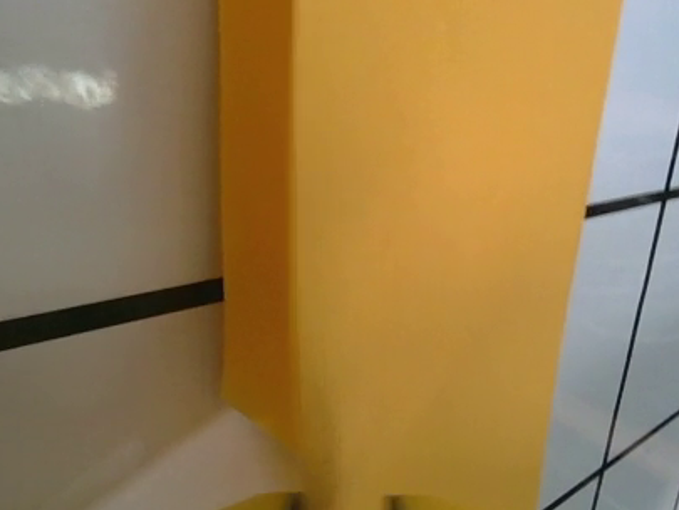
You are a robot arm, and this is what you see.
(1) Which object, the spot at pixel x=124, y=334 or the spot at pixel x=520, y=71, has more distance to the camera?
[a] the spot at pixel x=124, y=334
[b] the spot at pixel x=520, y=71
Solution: b
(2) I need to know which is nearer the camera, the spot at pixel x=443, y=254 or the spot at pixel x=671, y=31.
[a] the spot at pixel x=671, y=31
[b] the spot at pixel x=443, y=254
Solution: b
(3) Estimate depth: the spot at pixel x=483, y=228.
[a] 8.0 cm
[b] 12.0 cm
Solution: b
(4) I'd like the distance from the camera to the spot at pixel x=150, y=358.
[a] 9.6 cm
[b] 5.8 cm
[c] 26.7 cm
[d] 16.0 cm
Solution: a
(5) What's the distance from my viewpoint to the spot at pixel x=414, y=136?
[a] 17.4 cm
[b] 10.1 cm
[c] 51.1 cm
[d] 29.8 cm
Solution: b
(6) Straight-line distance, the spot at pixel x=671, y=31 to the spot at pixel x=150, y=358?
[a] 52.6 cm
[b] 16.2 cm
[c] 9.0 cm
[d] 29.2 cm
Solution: b
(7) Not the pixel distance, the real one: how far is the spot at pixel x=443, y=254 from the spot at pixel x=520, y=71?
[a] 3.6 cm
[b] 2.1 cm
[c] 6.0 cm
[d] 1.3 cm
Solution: a
